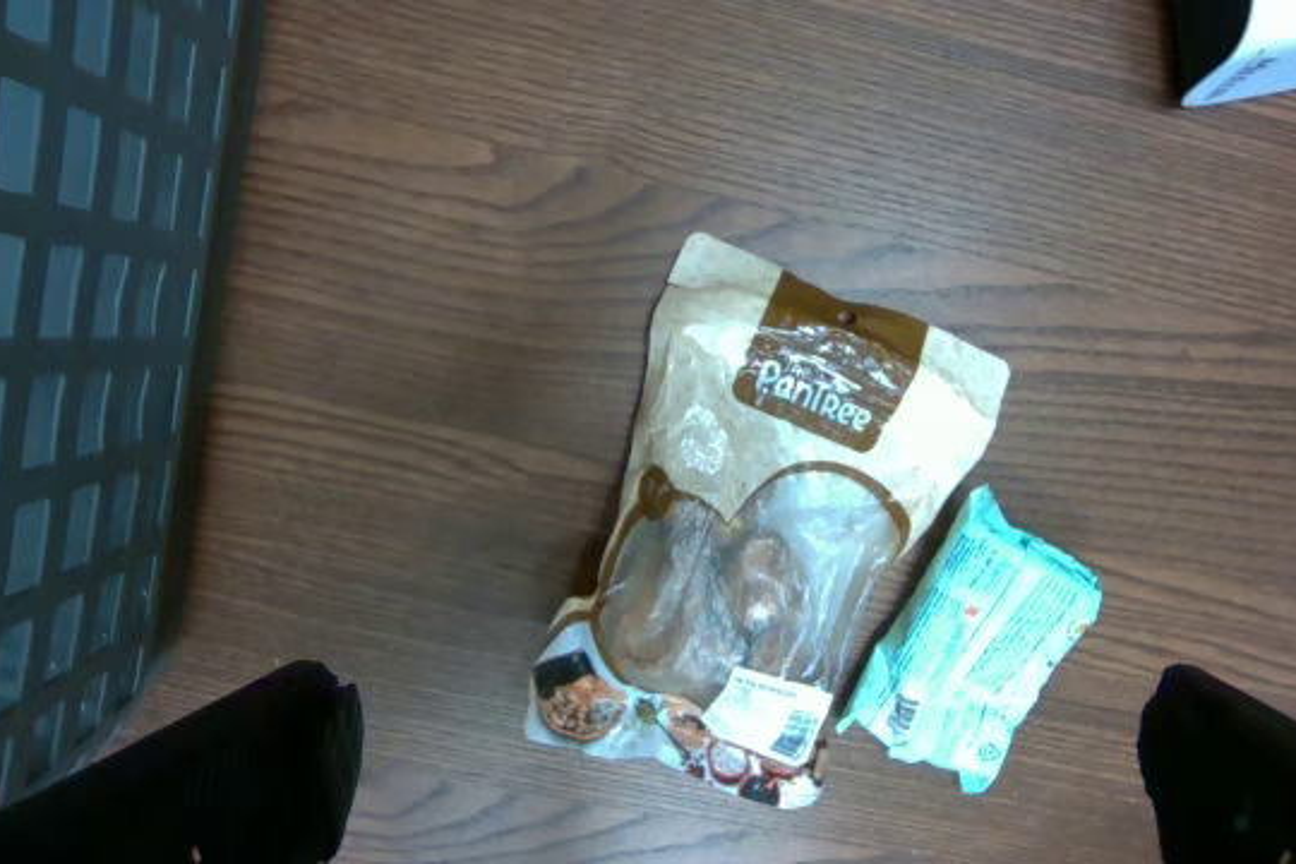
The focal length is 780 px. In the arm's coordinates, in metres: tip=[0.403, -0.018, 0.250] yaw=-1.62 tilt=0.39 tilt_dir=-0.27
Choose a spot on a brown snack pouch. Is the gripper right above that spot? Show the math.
Brown snack pouch: at (819, 404)
Where the gripper would land: (670, 471)
Gap right in the image ≈ 0.063 m
Gap up in the image ≈ 0.027 m
Image right, in the arm's axes = (cos(yaw), sin(yaw)) = (cos(-1.62), sin(-1.62)) = (-0.049, -0.999)
Image up, in the arm's axes = (-sin(yaw), cos(yaw)) = (0.999, -0.049)
Move = gap right × image right + gap up × image up = 0.063 × (-0.049, -0.999) + 0.027 × (0.999, -0.049) = (0.024, -0.064) m
Goal = tip + move = (0.403, -0.018) + (0.024, -0.064) = (0.427, -0.082) m
Distance to move = √(0.024² + (-0.064)²) = 0.068 m
Lined up (within 0.02 m)? 0.068 ≥ 0.02, so no
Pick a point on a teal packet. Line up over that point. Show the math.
Teal packet: at (990, 625)
Where the gripper would land: (670, 471)
Gap right in the image ≈ 0.138 m
Gap up in the image ≈ -0.067 m
Image right, in the arm's axes = (cos(yaw), sin(yaw)) = (cos(-1.62), sin(-1.62)) = (-0.049, -0.999)
Image up, in the arm's axes = (-sin(yaw), cos(yaw)) = (0.999, -0.049)
Move = gap right × image right + gap up × image up = 0.138 × (-0.049, -0.999) + (-0.067) × (0.999, -0.049) = (-0.074, -0.135) m
Goal = tip + move = (0.403, -0.018) + (-0.074, -0.135) = (0.329, -0.153) m
Distance to move = √((-0.074)² + (-0.135)²) = 0.154 m
Already lined up (within 0.02 m)? 0.154 ≥ 0.02, so no
